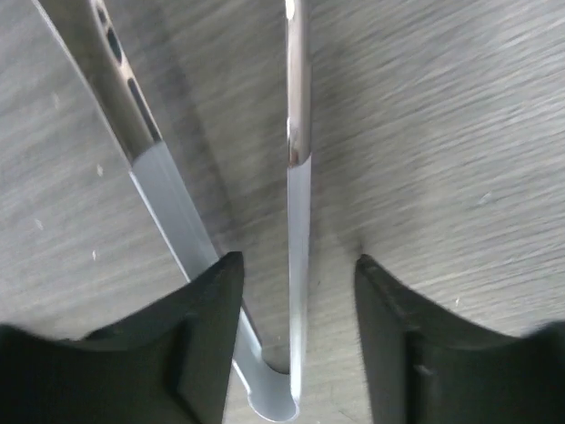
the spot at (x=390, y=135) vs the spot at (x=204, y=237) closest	the spot at (x=390, y=135)
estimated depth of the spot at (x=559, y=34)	10.2 centimetres
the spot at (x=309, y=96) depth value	12.3 centimetres
